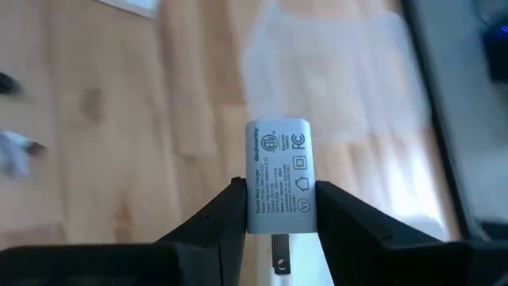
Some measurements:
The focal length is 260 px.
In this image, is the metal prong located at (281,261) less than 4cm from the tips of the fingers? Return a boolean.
True

